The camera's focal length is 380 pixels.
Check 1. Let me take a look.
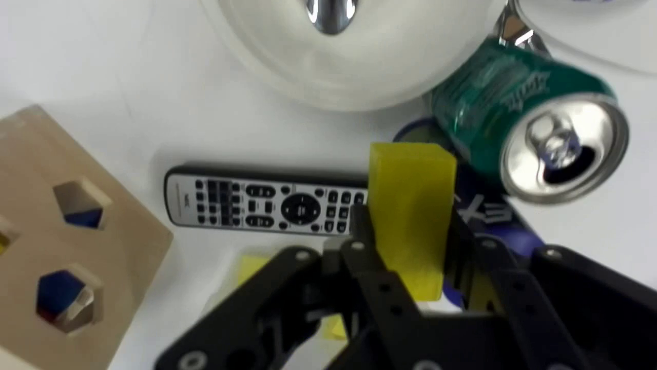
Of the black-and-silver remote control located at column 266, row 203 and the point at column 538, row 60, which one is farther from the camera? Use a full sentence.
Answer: Between the point at column 538, row 60 and the black-and-silver remote control located at column 266, row 203, the one lying at greater depth is the black-and-silver remote control located at column 266, row 203.
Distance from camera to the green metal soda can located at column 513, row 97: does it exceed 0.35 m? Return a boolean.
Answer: false
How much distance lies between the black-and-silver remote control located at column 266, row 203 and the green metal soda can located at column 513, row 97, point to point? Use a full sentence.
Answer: The Euclidean distance from the black-and-silver remote control located at column 266, row 203 to the green metal soda can located at column 513, row 97 measures 0.178 m.
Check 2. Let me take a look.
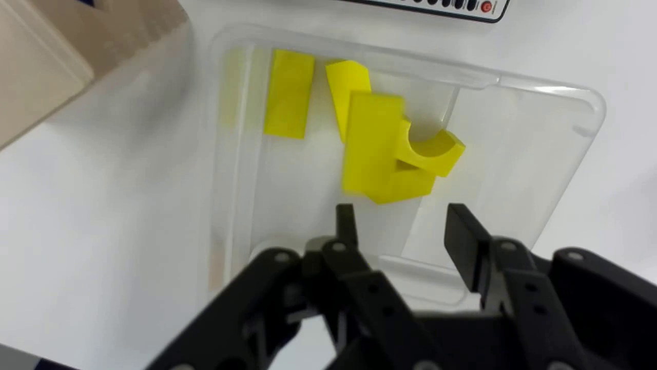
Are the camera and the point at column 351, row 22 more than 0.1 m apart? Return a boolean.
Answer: true
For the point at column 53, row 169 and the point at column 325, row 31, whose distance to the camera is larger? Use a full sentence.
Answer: Looking at the point at column 53, row 169 and the point at column 325, row 31, the one further back is the point at column 53, row 169.
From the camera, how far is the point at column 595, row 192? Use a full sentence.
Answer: The point at column 595, row 192 has a depth from the camera of 0.346 m.
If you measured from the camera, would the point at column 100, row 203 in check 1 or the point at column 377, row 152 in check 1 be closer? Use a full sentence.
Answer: For the point at column 100, row 203 in check 1 versus the point at column 377, row 152 in check 1, closer to the camera is the point at column 377, row 152 in check 1.
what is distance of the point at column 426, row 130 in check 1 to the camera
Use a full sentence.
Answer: The point at column 426, row 130 in check 1 lies at roughly 0.250 m from the camera.
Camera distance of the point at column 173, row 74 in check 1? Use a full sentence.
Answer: Judging by eye, the point at column 173, row 74 in check 1 is 0.247 m from the camera.
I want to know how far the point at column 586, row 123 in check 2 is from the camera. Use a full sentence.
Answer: The camera sees the point at column 586, row 123 in check 2 at a depth of 0.306 m.
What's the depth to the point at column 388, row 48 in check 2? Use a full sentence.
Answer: Along the camera's viewing axis, the point at column 388, row 48 in check 2 is 0.268 m out.
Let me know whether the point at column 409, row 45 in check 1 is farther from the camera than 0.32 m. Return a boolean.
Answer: false
